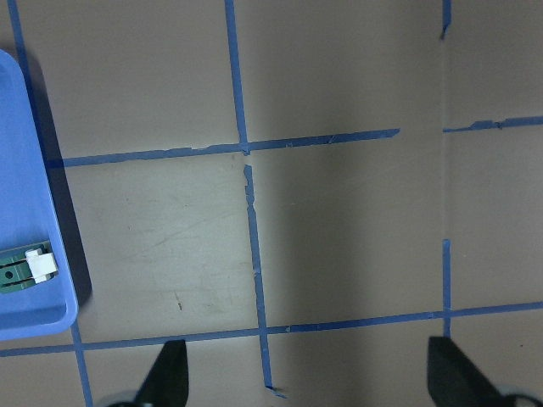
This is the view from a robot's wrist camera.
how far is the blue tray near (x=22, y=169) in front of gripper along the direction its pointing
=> 31.6 cm
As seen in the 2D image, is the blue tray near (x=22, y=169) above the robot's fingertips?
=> yes
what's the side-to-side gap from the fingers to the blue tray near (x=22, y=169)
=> left by 31.3 cm
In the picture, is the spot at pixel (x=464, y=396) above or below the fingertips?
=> below
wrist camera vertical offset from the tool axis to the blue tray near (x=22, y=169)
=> up by 6.7 cm
